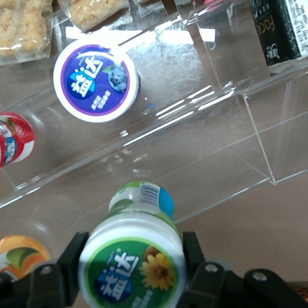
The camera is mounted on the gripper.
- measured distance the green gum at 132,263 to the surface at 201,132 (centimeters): 12
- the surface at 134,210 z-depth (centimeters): 14
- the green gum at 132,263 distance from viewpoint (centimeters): 12
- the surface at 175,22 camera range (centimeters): 31
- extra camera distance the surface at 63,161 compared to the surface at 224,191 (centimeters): 14
